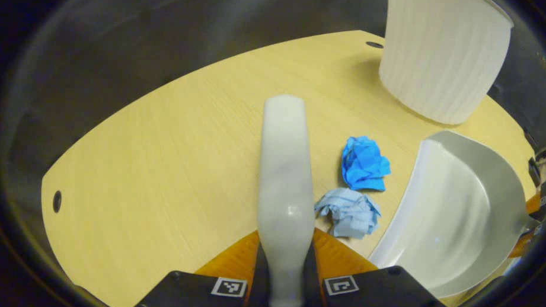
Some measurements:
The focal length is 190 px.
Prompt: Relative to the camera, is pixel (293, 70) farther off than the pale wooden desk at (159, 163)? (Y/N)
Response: Y.

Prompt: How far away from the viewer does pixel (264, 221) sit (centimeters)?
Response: Maybe 11.1 centimeters.

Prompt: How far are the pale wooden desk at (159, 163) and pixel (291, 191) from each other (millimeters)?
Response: Best guess: 184 millimeters.

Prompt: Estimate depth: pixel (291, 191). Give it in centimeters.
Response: The camera is 11.6 centimeters from pixel (291, 191).

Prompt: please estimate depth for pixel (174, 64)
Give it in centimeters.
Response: That's 33.9 centimeters.

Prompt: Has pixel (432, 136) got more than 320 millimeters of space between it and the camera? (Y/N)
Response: N.

